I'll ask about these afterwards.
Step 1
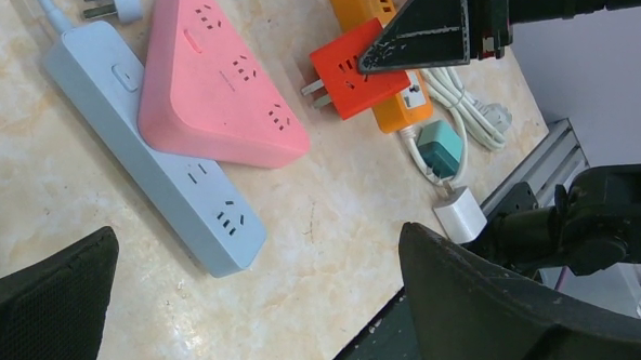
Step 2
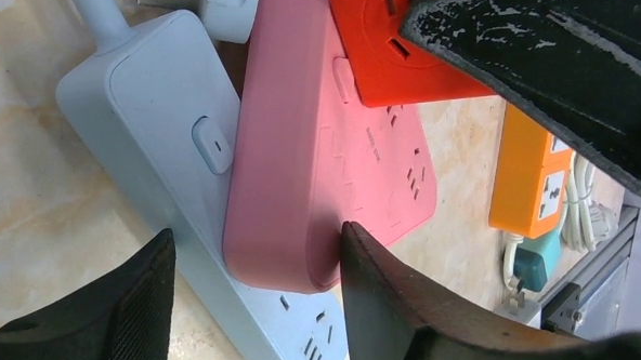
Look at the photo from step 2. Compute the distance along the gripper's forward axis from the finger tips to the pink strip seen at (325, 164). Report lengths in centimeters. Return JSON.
{"answer_cm": 0.9}

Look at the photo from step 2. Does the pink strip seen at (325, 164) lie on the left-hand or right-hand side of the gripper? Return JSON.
{"answer": "right"}

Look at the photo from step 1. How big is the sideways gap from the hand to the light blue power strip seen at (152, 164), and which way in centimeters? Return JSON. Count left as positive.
{"left_cm": 6.3}

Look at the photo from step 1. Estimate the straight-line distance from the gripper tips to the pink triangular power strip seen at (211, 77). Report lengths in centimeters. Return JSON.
{"answer_cm": 16.4}

